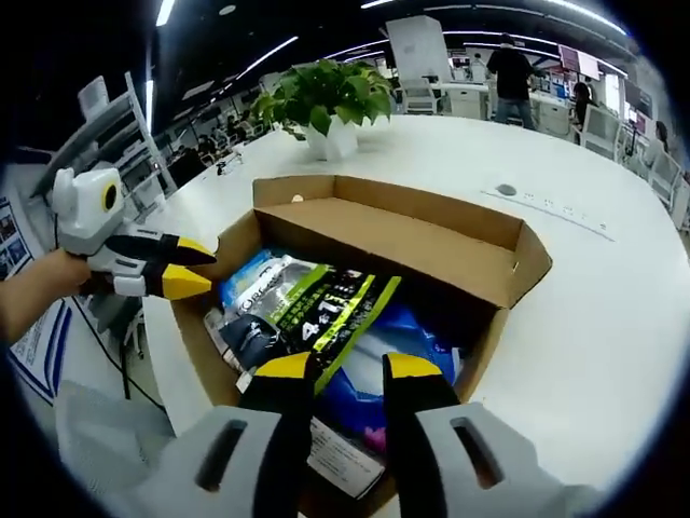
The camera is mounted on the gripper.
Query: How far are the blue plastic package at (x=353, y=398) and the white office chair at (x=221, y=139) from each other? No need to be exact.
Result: About 275 in.
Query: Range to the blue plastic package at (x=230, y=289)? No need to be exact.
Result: 10 in.
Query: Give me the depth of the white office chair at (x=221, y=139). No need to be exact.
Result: It's 202 in away.
